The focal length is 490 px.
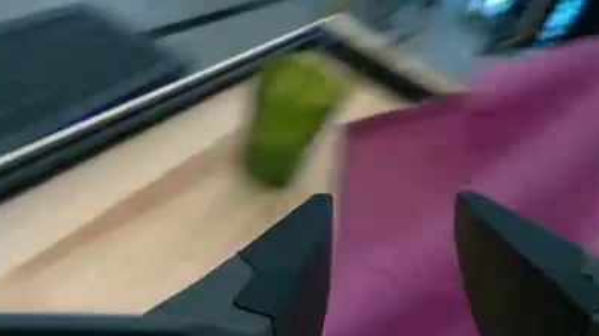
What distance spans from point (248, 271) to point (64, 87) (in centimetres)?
76.7

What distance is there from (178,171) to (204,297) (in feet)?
1.411

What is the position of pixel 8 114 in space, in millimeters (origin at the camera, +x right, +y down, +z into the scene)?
(-373, -70, 672)

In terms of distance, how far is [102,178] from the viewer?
1.467ft

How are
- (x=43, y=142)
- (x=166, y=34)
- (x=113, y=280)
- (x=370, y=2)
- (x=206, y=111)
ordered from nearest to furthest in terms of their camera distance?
(x=113, y=280), (x=43, y=142), (x=206, y=111), (x=166, y=34), (x=370, y=2)

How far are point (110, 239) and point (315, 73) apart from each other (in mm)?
236

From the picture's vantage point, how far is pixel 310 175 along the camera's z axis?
0.543 metres

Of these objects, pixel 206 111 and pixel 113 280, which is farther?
pixel 206 111

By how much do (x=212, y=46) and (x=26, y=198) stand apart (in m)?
1.914

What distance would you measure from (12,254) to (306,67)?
0.939 feet

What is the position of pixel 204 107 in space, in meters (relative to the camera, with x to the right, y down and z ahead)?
(-0.106, -0.070, 0.571)

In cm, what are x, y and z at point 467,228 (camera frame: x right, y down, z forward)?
(3.3, 1.2, 9.5)

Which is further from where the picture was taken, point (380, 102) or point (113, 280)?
point (380, 102)

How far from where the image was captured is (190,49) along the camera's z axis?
213.7 cm

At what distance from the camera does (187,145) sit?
51.4cm

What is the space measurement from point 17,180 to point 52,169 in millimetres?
31

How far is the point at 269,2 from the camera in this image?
281.9 cm

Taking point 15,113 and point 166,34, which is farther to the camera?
point 166,34

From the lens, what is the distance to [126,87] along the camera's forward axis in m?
0.798

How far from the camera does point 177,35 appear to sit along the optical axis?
7.162 feet

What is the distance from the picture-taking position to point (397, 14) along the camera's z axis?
3.356m

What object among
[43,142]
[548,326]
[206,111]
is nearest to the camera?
[548,326]

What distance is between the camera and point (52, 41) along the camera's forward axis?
0.823 metres
